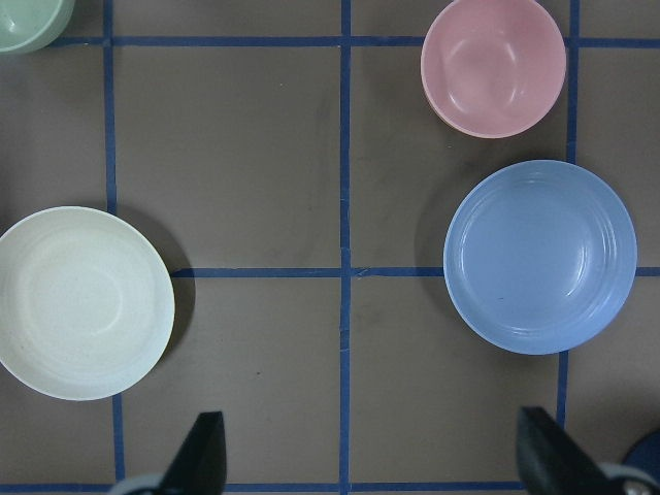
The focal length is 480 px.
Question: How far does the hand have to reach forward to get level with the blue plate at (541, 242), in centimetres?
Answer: 35.6

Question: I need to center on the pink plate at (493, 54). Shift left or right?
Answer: right

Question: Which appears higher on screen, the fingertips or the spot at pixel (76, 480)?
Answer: the fingertips

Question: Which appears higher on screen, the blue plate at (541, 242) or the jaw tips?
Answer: the blue plate at (541, 242)

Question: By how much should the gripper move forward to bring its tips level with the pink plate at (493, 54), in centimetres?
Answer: 35.6

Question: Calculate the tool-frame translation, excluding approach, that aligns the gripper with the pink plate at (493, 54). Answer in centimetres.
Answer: 15.2 to the right, 21.8 up

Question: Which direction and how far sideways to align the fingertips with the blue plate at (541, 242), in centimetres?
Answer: 21.0 to the right

